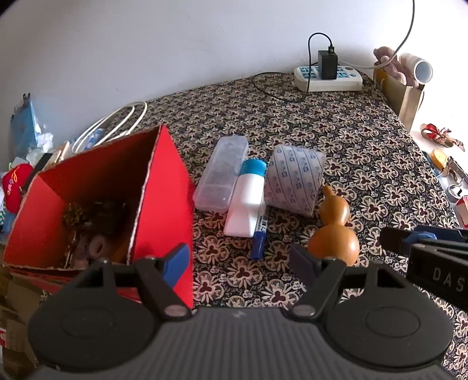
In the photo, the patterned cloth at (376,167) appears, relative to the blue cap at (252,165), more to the right.
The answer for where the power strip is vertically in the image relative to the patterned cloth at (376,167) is up.
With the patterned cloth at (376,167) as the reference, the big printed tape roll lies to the left in the picture.
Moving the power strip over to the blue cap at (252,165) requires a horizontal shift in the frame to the left.
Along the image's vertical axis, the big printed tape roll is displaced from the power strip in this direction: down.
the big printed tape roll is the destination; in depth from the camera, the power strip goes closer
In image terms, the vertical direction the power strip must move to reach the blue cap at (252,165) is down.
